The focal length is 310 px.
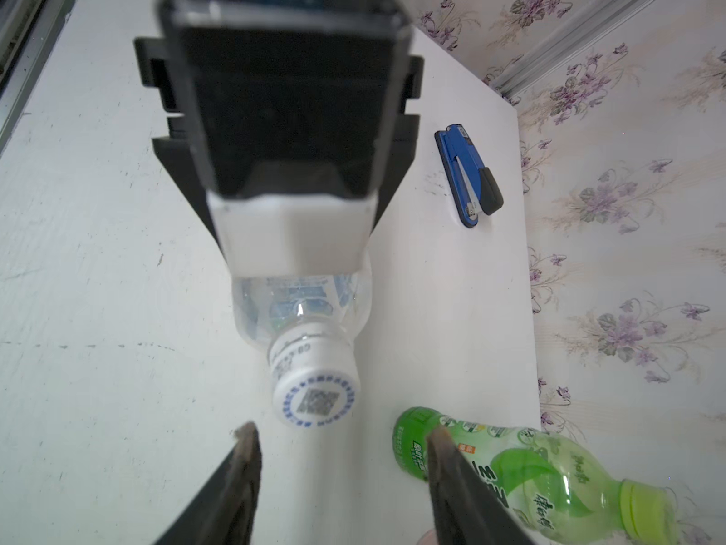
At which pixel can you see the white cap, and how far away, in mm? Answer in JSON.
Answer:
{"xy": [316, 398], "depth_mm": 98}

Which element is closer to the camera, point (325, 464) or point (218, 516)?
point (218, 516)

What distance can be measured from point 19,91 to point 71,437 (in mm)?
254

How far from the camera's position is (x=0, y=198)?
0.669ft

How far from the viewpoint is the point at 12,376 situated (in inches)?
7.51

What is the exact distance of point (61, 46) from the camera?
9.57 inches

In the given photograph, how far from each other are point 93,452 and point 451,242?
1.536ft

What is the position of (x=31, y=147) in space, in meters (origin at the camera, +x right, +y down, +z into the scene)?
(-0.261, -0.091, 0.219)

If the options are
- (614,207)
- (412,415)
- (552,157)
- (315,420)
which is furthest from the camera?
(552,157)

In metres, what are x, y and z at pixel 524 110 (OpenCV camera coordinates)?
(0.357, -0.338, 0.710)

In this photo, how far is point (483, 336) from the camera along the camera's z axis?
0.49 meters

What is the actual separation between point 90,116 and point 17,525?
0.935 ft

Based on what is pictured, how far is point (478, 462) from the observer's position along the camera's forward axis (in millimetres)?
271

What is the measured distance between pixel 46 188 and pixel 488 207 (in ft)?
1.68

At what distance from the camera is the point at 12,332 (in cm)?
19.5

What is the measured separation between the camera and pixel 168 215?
0.27m

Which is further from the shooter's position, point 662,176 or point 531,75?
point 531,75

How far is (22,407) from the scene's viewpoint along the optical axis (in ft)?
0.63
